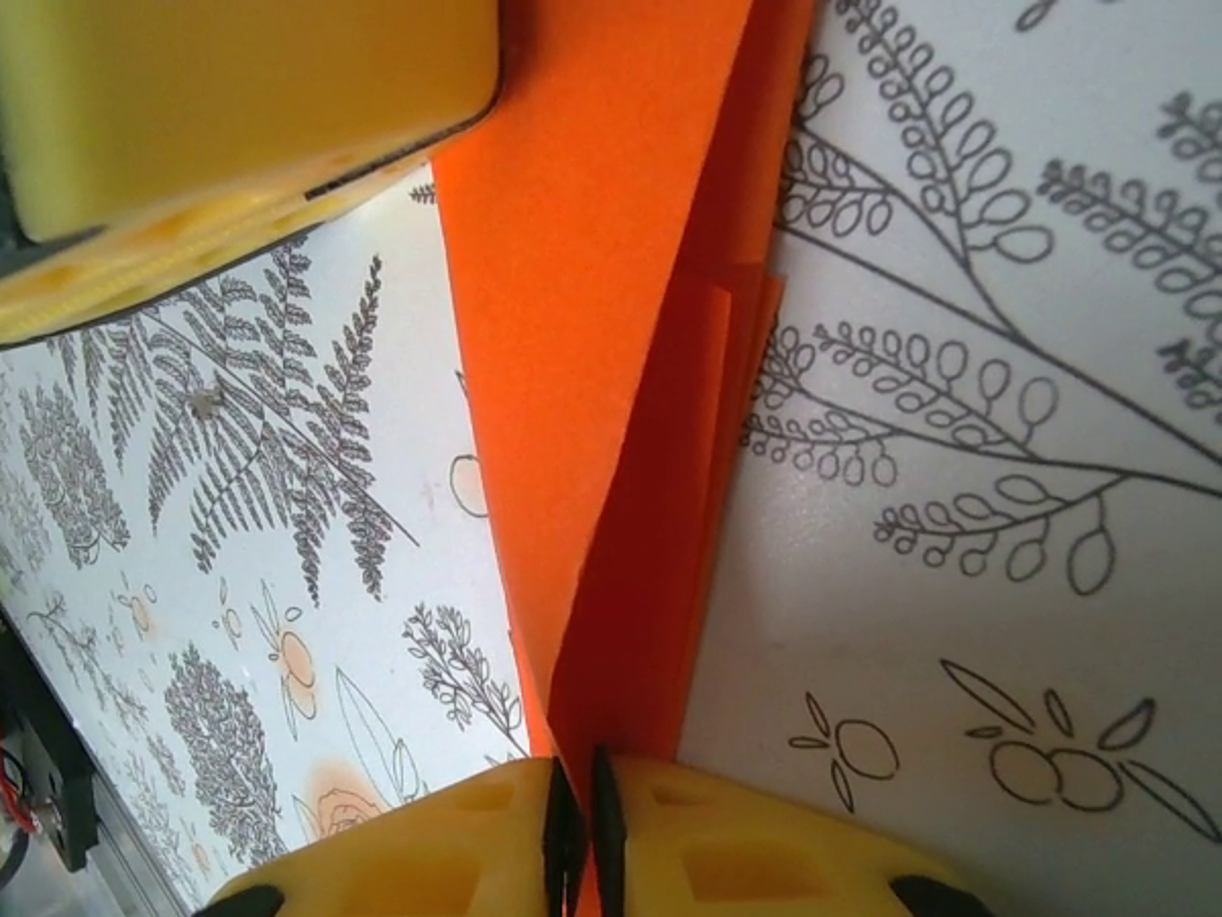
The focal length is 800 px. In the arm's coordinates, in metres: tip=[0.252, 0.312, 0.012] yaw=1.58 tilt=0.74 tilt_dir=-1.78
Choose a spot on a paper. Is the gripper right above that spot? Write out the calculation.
Paper: at (962, 642)
Spot straight below the gripper: (586, 791)
Error right in the image ≈ 0.037 m
Error up in the image ≈ 0.031 m
Image right, in the arm's axes = (cos(yaw), sin(yaw)) = (cos(1.58), sin(1.58)) = (-0.009, 1.000)
Image up, in the arm's axes = (-sin(yaw), cos(yaw)) = (-1.000, -0.009)
Move = error right · image right + error up · image up = 0.037 · (-0.009, 1.000) + 0.031 · (-1.000, -0.009) = (-0.031, 0.037) m
New position = tip + move = (0.252, 0.312) + (-0.031, 0.037) = (0.221, 0.349) m
Length of the move = √((-0.031)² + 0.037²) = 0.048 m
Lined up (within 0.02 m)? 0.048 ≥ 0.02, so no
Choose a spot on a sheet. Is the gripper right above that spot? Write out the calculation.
Sheet: at (214, 494)
Spot straight below the gripper: (586, 791)
Error right in the image ≈ -0.094 m
Error up in the image ≈ 0.018 m
Image right, in the arm's axes = (cos(yaw), sin(yaw)) = (cos(1.58), sin(1.58)) = (-0.009, 1.000)
Image up, in the arm's axes = (-sin(yaw), cos(yaw)) = (-1.000, -0.009)
Move = error right · image right + error up · image up = -0.094 · (-0.009, 1.000) + 0.018 · (-1.000, -0.009) = (-0.017, -0.094) m
New position = tip + move = (0.252, 0.312) + (-0.017, -0.094) = (0.235, 0.218) m
Length of the move = √((-0.017)² + (-0.094)²) = 0.096 m
Lined up (within 0.02 m)? 0.096 ≥ 0.02, so no
